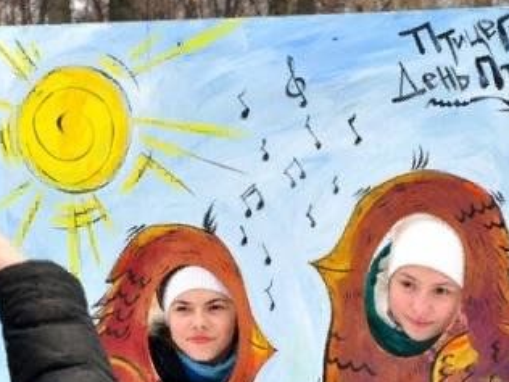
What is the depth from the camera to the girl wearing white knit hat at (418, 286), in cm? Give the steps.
Edge pixels: (418, 213), (418, 343)
True span across the line of sight ≈ 24.1 cm
Span in pixels = 343 − 213 = 130 px
Focal length ≈ 1240 px
Depth = focal length × true span ÷ span in pixels = 1240 × 24.1 ÷ 130 = 229.9 cm
